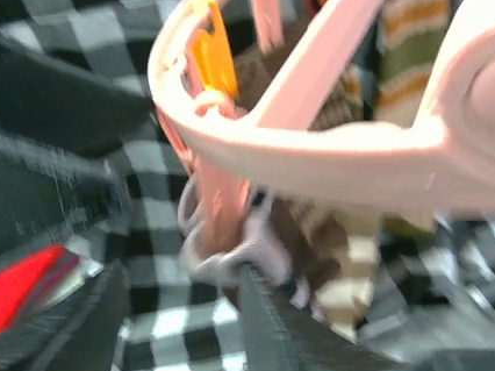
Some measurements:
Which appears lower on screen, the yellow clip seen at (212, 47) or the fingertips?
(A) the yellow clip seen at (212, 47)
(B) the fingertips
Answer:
(B)
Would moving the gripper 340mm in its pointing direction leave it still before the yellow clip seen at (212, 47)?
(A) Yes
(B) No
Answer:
(B)
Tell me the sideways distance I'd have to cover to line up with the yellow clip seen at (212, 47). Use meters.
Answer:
0.013m to the right
